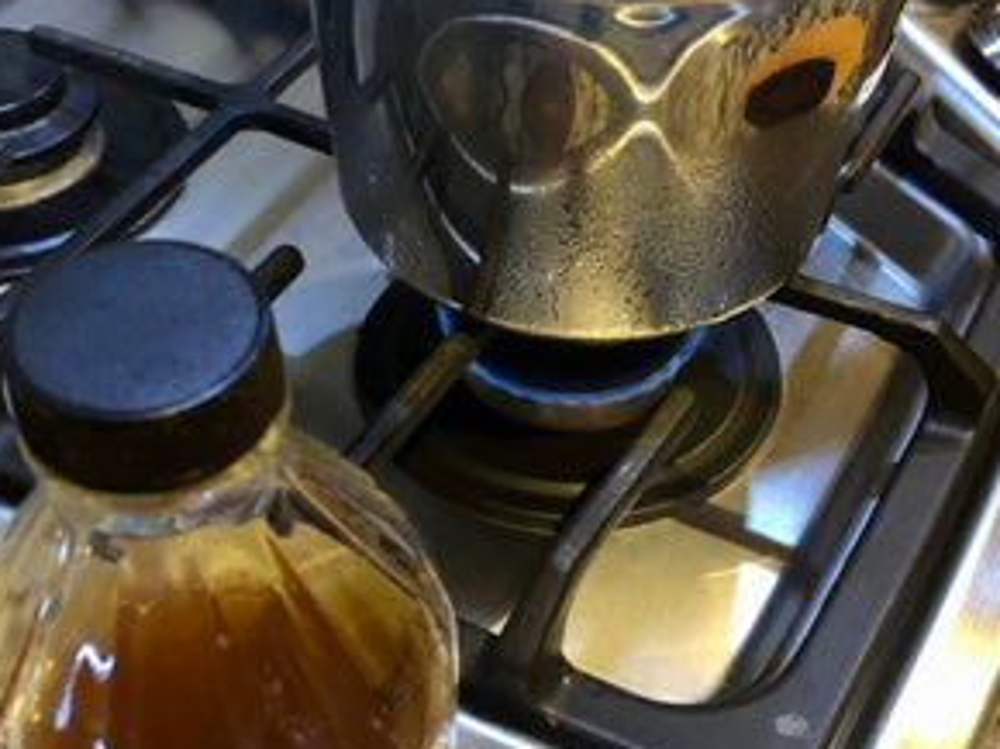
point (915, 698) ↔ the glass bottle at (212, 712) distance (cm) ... 18
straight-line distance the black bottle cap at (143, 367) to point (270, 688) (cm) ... 8
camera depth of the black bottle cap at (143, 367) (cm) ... 34
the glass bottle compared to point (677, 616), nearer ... glass bottle
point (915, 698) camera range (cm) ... 49
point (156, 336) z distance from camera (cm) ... 35
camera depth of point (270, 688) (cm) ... 39
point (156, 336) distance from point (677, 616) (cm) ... 24
